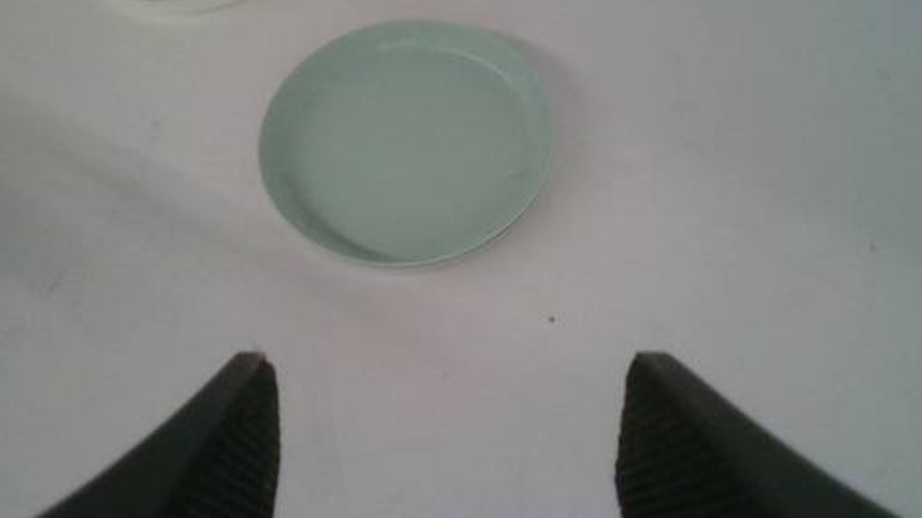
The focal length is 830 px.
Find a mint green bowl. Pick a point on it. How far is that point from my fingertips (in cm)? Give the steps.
Where the fingertips would meet: pixel (452, 406), depth ≈ 11.9 cm
Mint green bowl: pixel (408, 135), depth ≈ 53.4 cm
Forward = object depth − fingertip depth = 53.4 − 11.9 = 41.5 cm
Right of the fingertips ≈ -0.5 cm
Down from the fingertips ≈ -6.4 cm
Total distance = √(forward² + right² + down²) = √(41.5² + (-0.5)² + (-6.4)²) = 42.0 cm
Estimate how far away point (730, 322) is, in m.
0.454
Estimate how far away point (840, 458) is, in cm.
41.4
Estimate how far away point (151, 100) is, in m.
0.576
